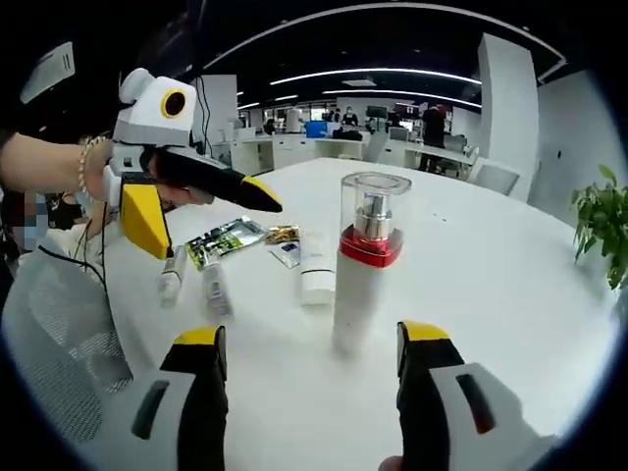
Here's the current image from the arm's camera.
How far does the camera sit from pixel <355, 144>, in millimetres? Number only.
2620

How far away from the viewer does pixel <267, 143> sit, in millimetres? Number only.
3542

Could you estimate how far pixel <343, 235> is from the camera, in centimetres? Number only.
13.8

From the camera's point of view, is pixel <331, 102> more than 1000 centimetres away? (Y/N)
N

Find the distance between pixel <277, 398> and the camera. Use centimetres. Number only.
14.5

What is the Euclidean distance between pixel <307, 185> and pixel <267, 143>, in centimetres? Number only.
335.4

